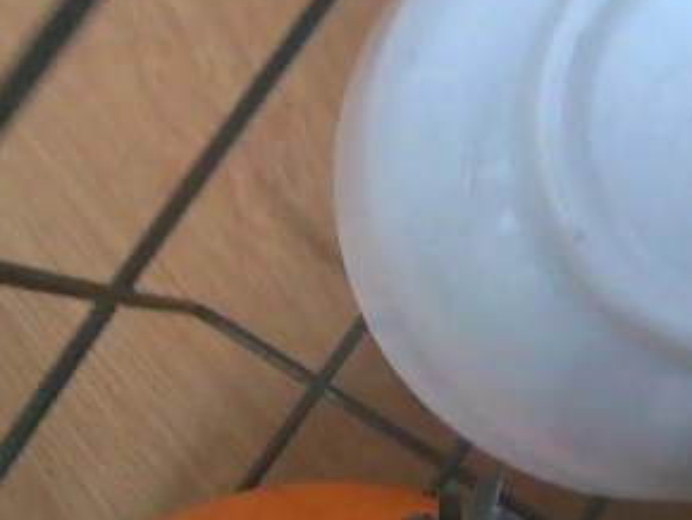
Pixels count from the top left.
true distance the surface at 397,163 to the surface at 51,358 (cm) ... 10.1
measured depth of the surface at 201,161 (cm) ... 19.7
more distant of the surface at 397,163 / the surface at 51,428 ... surface at 51,428
the surface at 616,296 camera range (cm) ... 11.4
Distance (the surface at 201,161, the surface at 616,296) (cm) ... 10.7
the surface at 473,351 distance from viewpoint (cm) ... 12.7
the surface at 51,358 vs the surface at 554,308 nearer ... surface at 554,308
